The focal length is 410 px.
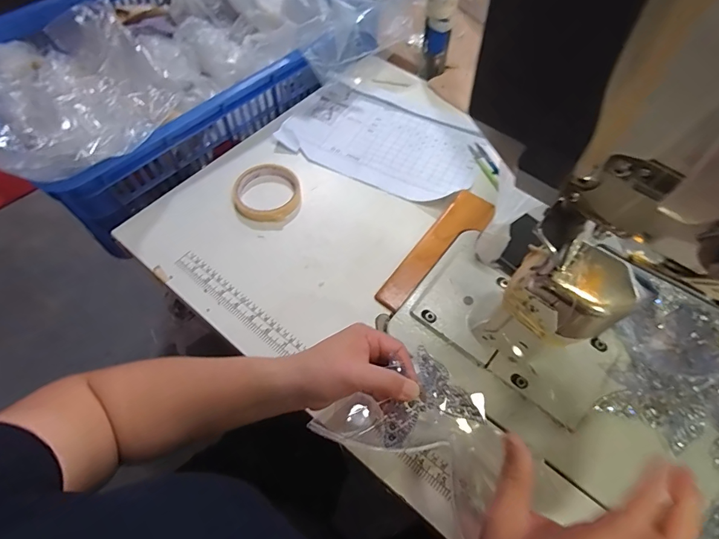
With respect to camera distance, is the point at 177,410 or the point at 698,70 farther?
the point at 177,410

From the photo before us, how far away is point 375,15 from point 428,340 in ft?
1.784

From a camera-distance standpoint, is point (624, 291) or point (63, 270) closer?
point (624, 291)

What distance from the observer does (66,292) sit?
4.444ft

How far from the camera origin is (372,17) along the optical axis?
0.675 m

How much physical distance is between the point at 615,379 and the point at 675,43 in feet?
1.222

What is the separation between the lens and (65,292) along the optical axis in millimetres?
1354

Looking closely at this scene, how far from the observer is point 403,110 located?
0.667 meters

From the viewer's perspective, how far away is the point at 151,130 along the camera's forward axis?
52.7 cm

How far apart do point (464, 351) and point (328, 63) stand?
48.8cm

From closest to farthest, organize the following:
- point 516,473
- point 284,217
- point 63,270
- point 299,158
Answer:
point 516,473 → point 284,217 → point 299,158 → point 63,270

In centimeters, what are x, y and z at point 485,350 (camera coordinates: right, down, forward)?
(13.4, 8.6, 44.0)

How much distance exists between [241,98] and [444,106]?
1.055ft

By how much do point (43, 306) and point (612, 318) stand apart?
1591 millimetres

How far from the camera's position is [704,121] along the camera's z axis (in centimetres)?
13.7

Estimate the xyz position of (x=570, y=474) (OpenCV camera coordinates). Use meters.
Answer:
(0.196, 0.190, 0.384)

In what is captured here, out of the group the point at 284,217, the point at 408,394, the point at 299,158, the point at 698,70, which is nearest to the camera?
the point at 698,70

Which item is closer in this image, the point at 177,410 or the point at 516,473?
the point at 516,473

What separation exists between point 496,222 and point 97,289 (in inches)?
54.94

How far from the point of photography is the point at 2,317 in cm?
129.1

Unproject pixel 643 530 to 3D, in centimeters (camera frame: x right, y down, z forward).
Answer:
(16.3, 15.0, 23.7)

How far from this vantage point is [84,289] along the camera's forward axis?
1368mm

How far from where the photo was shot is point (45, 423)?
0.307m
